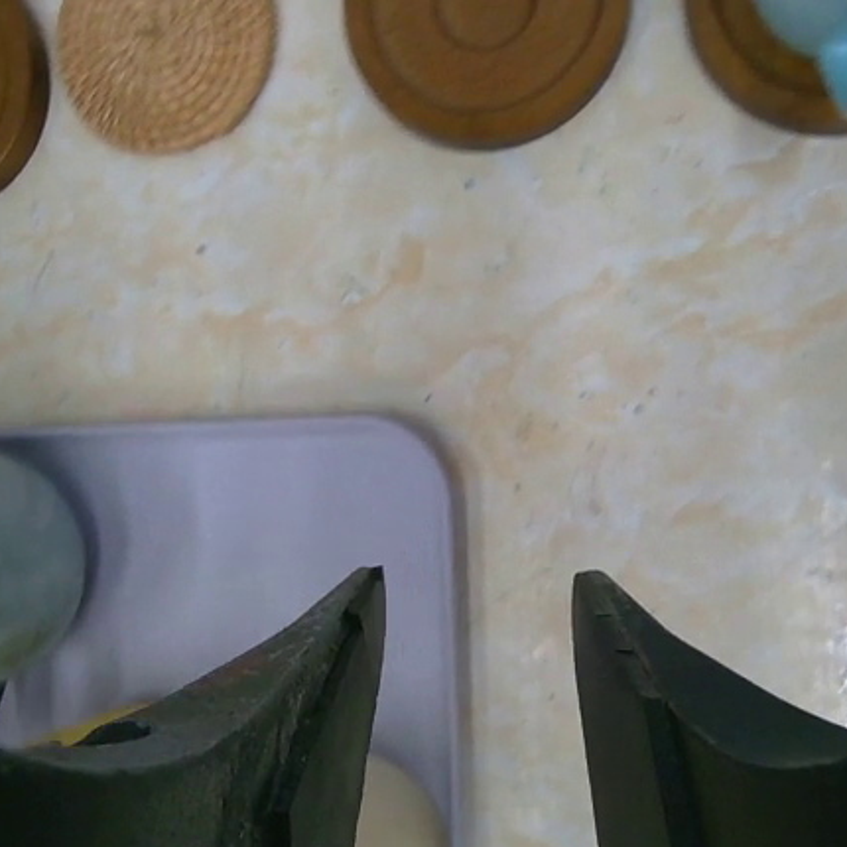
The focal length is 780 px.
[request] Relative to the dark brown coaster near (767, 79), is the brown disc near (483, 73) on the left or the right in the image?
[reply] left
[request] I'm trying to figure out the layout here. Is the woven coaster near (164, 73) on the left or the right of the dark brown coaster near (767, 79) in the photo?
[reply] left
